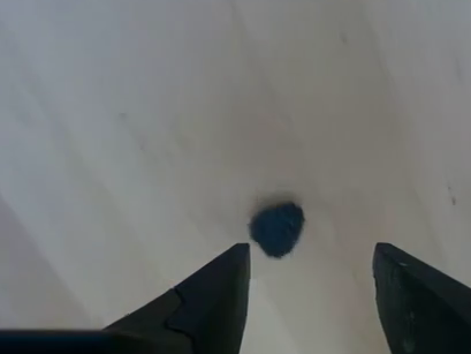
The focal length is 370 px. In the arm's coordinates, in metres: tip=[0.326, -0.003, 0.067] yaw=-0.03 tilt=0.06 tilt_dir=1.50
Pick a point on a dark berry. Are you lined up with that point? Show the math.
Dark berry: pixel (276, 228)
Where the gripper would land: (299, 184)
Gap right in the picture ≈ -0.011 m
Gap up in the picture ≈ -0.022 m
Picture right, in the arm's axes = (cos(yaw), sin(yaw)) = (cos(-0.03), sin(-0.03)) = (1.000, -0.030)
Picture up, in the arm's axes = (-sin(yaw), cos(yaw)) = (0.030, 1.000)
Move = gap right × picture right + gap up × picture up = -0.011 × (1.000, -0.030) + (-0.022) × (0.030, 1.000) = (-0.012, -0.022) m
Goal = tip + move = (0.326, -0.003) + (-0.012, -0.022) = (0.314, -0.025) m
Distance to move = √((-0.012)² + (-0.022)²) = 0.025 m
Lined up (within 0.02 m)? 0.025 ≥ 0.02, so no
